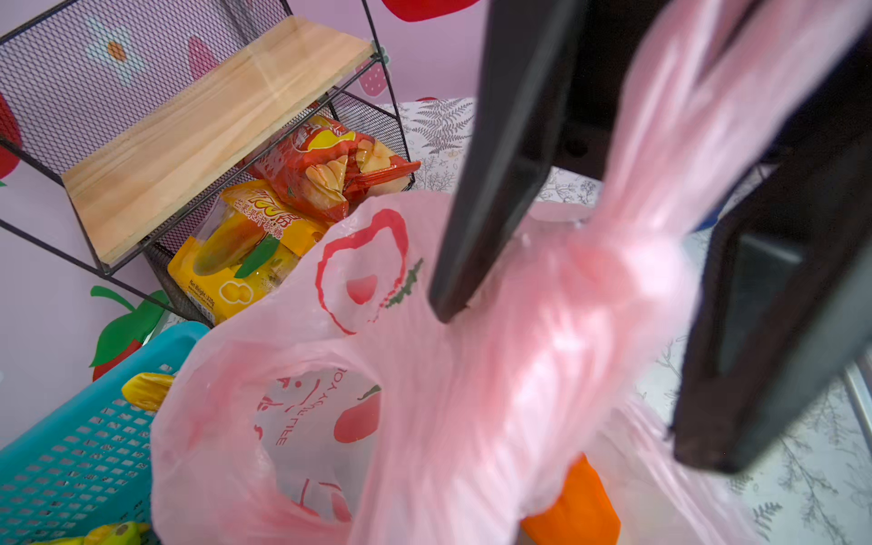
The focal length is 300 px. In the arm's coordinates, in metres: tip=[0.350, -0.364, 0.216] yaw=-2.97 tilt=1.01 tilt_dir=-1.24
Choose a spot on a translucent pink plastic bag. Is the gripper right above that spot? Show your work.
Translucent pink plastic bag: at (443, 489)
Going straight down, the gripper lands at: (444, 464)
Error right in the picture ≈ 0.012 m
Error up in the picture ≈ -0.005 m
Picture right, in the arm's axes = (cos(yaw), sin(yaw)) = (cos(-2.97), sin(-2.97)) = (-0.985, -0.171)
Picture up, in the arm's axes = (-sin(yaw), cos(yaw)) = (0.171, -0.985)
Move = error right × picture right + error up × picture up = 0.012 × (-0.985, -0.171) + (-0.005) × (0.171, -0.985) = (-0.013, 0.003) m
Goal = tip + move = (0.350, -0.364) + (-0.013, 0.003) = (0.337, -0.361) m
Distance to move = √((-0.013)² + 0.003²) = 0.013 m
Lined up (within 0.02 m)? 0.013 < 0.02, so yes
